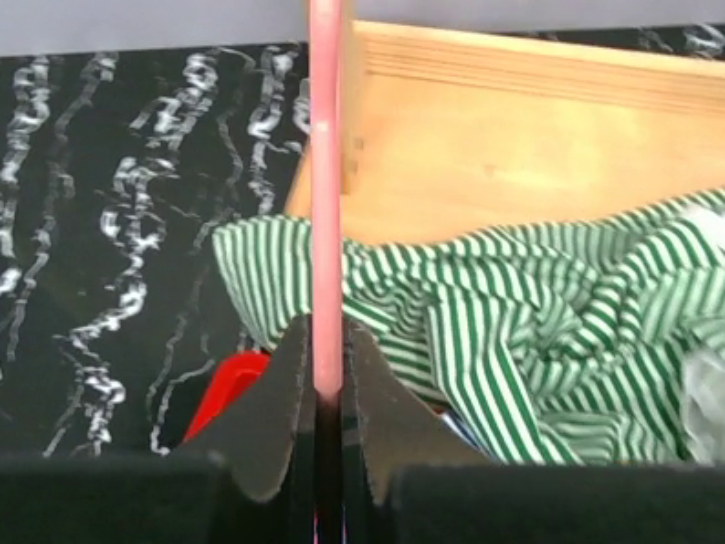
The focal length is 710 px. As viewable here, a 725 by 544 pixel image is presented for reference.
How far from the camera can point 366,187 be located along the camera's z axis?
1.868 ft

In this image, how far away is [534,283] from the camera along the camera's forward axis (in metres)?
0.421

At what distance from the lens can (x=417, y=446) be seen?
0.084 m

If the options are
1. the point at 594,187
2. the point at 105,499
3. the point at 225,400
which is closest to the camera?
the point at 105,499

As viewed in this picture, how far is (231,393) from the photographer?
16.68 inches

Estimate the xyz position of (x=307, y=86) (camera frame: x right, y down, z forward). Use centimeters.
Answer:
(-4.9, -16.5, 62.9)

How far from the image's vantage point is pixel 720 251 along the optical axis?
429 mm

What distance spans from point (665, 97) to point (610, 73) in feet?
0.165

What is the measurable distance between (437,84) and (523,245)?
0.221 meters

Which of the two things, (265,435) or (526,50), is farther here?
(526,50)

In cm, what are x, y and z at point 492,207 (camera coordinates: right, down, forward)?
(10.0, -5.1, 55.4)

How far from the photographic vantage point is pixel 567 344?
0.421 m

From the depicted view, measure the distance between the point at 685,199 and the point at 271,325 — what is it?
31.6 centimetres

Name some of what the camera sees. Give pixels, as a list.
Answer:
- thin pink hanger (327,79)

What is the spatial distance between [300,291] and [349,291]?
33 millimetres

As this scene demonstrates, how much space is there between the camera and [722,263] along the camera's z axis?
42.5 centimetres

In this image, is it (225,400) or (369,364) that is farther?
(225,400)

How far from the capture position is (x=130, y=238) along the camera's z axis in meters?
0.568
